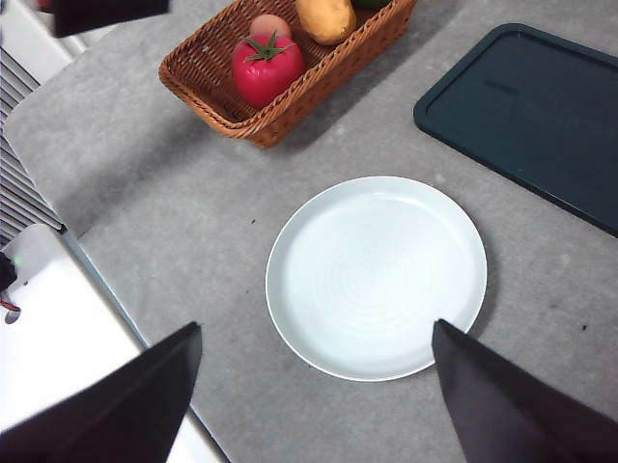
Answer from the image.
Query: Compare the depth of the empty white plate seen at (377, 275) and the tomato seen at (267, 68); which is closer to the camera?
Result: empty white plate
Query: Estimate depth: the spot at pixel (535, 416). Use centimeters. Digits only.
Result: 7.5
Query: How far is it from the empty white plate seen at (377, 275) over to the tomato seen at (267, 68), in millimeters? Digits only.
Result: 255
